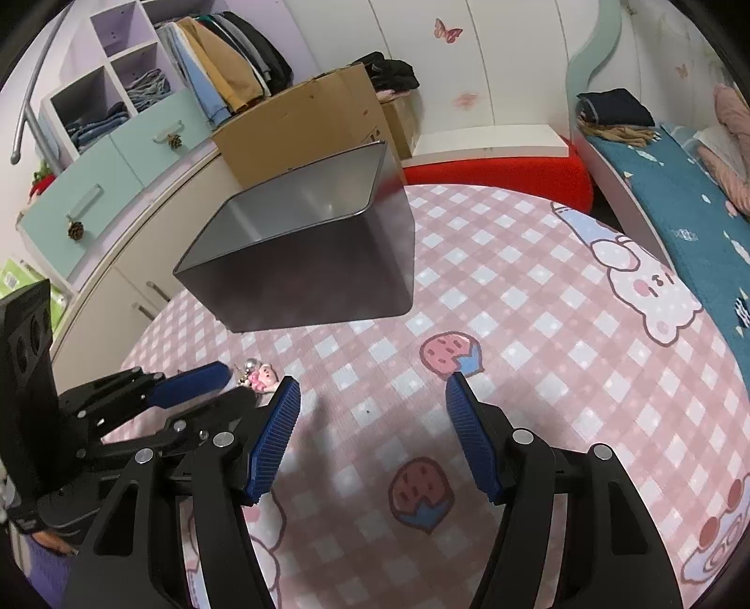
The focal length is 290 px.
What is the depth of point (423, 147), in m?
1.077
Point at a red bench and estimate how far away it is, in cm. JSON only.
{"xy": [497, 176], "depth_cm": 94.7}
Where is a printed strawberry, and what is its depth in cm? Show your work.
Location: (451, 352)
Edges: (420, 359), (481, 350)
Apparent span = sqrt((481 - 420)^2 + (359 - 350)^2) = 62 px
Physical span ≈ 3.0 cm
Depth = focal length * physical span / apparent span = 290 * 3.0 / 62 = 14.0 cm
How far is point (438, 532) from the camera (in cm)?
8.8
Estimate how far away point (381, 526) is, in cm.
9.7
